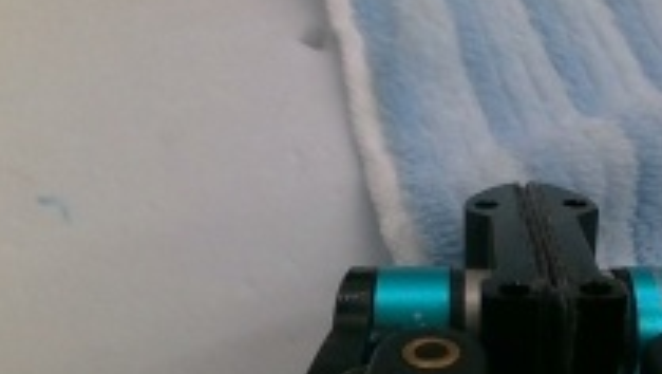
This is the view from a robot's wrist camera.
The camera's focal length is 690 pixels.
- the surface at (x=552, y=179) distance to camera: 0.11 m.
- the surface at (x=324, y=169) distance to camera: 0.13 m.
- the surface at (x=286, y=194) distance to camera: 0.13 m.
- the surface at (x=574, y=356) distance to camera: 0.07 m.
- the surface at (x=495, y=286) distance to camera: 0.08 m.
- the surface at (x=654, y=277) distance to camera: 0.08 m.
